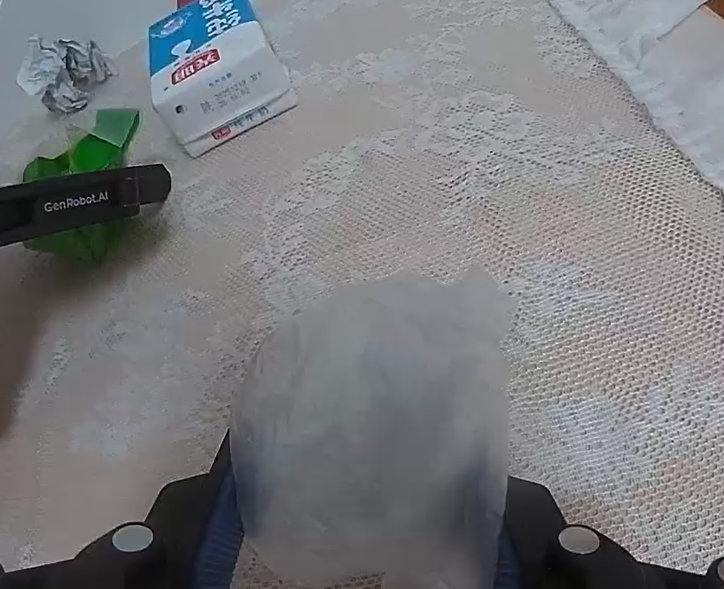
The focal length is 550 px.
Could you estimate how far the green plastic bag is from the camera? [inches] Round it. Number only. Write 'can't see it' for anything that's not in the picture.
8
